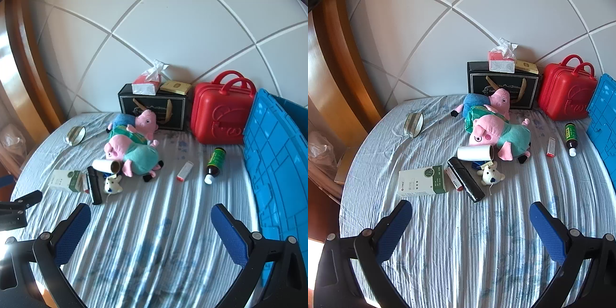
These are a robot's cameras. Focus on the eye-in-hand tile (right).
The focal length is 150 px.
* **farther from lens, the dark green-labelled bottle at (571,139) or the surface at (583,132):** the surface at (583,132)
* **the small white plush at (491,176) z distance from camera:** 38.3 cm
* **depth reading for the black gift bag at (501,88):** 50.4 cm
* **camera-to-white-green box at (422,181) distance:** 39.5 cm
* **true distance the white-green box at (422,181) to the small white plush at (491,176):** 19.1 cm
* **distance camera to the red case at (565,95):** 39.7 cm
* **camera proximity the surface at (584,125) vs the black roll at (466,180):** the black roll at (466,180)
